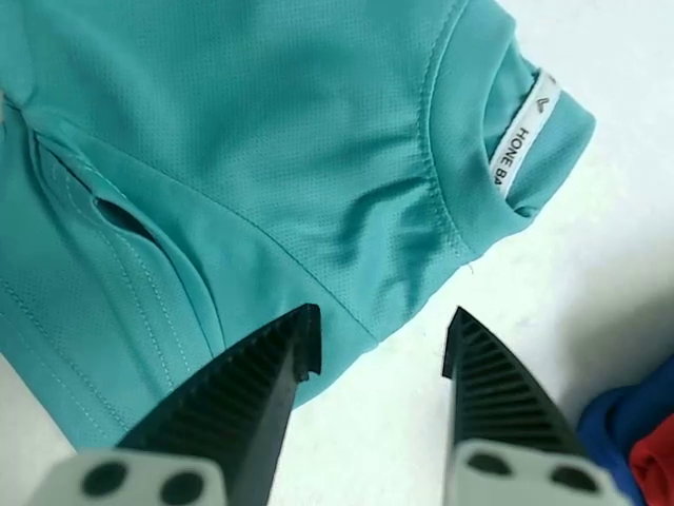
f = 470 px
| point [31, 241] depth value | 15.8 centimetres |
| point [414, 153] depth value | 16.7 centimetres |
| direct distance point [31, 241]–point [651, 226] | 24.5 centimetres |
| depth reading for point [602, 49] | 19.8 centimetres |
| measured depth of point [506, 167] | 16.3 centimetres |
| far object point [626, 233] vs point [503, 433] | point [626, 233] |
| point-to-point distance point [506, 167]–point [626, 233] | 8.4 centimetres |
| distance between point [503, 433] and point [602, 49] | 18.1 centimetres |
